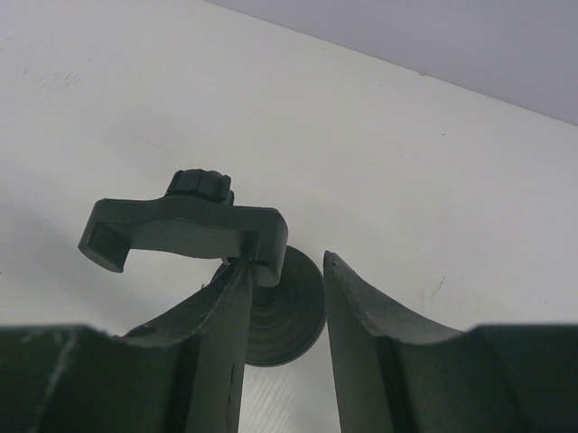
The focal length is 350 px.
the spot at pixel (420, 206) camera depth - 14.0 in.
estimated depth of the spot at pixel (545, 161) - 14.4 in.
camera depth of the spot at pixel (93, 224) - 5.3 in.
